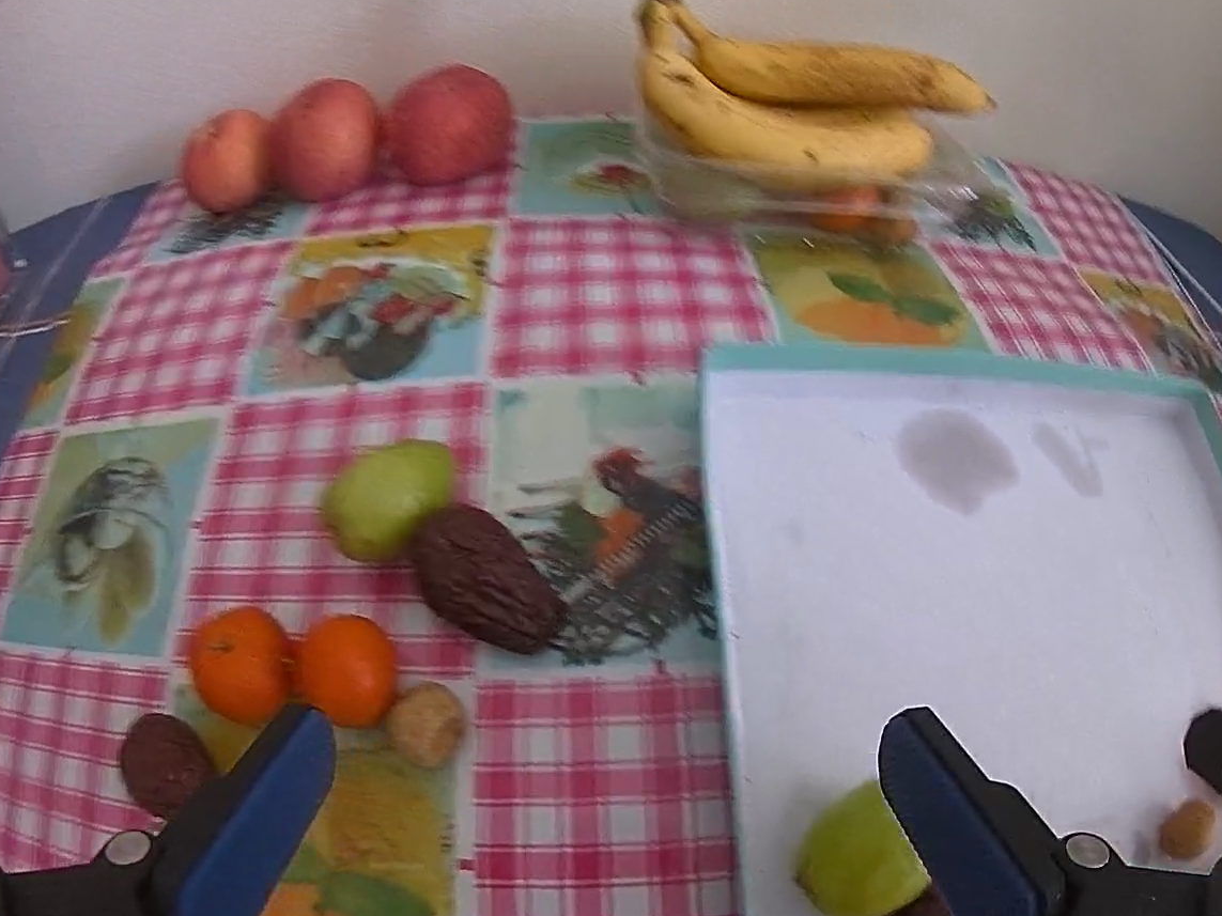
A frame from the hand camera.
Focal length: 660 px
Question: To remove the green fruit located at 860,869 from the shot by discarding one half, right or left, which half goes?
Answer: Right.

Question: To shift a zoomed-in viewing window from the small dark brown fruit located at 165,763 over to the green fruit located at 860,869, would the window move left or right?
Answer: Right.

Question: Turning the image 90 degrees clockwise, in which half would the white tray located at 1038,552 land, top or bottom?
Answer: Bottom.

